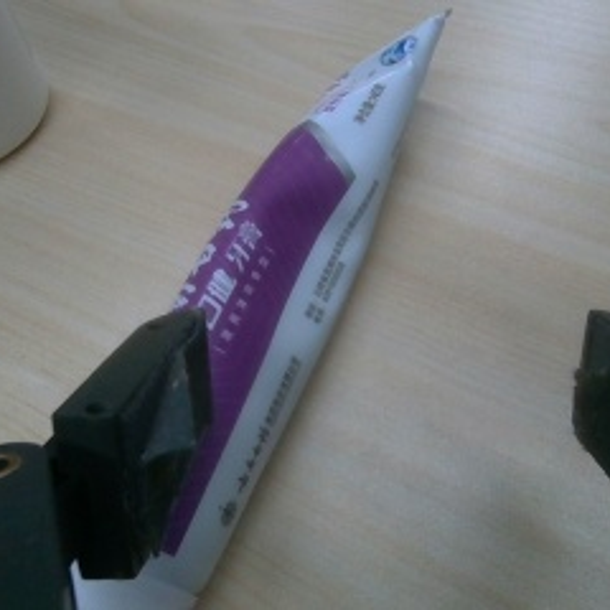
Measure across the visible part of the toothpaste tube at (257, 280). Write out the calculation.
Actual size ≈ 3.5 cm
Edges: (204, 255), (337, 318)
Size in pixels = √((337 − 204)² + (318 − 255)²) = 147 px
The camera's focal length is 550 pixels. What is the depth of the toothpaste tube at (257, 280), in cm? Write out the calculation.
Distance = focal length × actual size ÷ size in pixels = 550 × 3.5 ÷ 147 = 13.1 cm
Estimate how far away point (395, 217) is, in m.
0.170
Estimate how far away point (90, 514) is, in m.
0.063
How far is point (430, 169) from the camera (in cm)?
18.0
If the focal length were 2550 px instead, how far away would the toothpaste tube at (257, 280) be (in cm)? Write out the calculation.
Distance = focal length × actual size ÷ size in pixels = 2550 × 3.5 ÷ 147 = 60.7 cm
